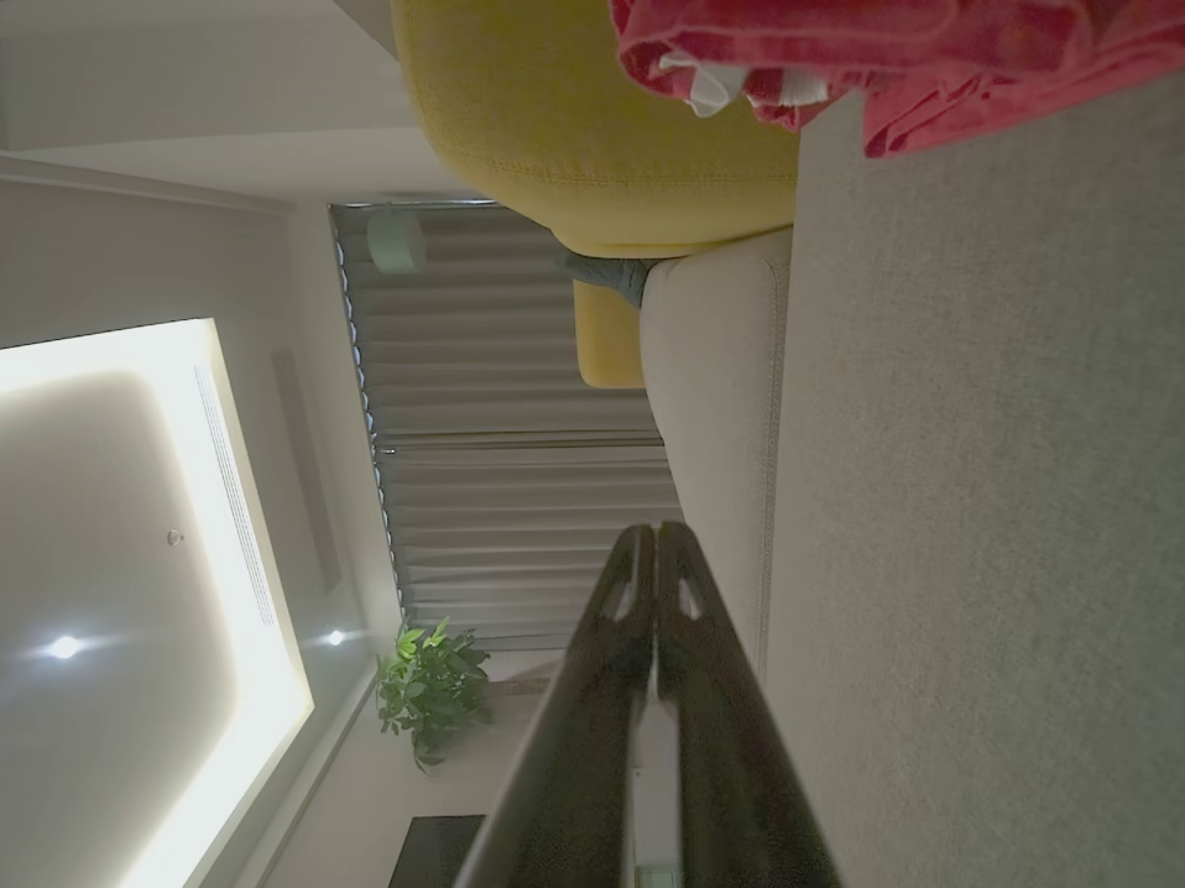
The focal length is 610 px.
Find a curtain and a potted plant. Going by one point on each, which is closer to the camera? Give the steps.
Curtain: pixel (500, 408), depth ~ 389.3 cm
Potted plant: pixel (427, 685), depth ~ 353.6 cm
Comparison: 353.6 < 389.3
Closer: potted plant
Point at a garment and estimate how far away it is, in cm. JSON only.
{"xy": [920, 57], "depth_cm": 10.0}
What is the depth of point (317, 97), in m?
1.602
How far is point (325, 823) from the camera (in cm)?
311.0
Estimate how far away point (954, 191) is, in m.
0.192
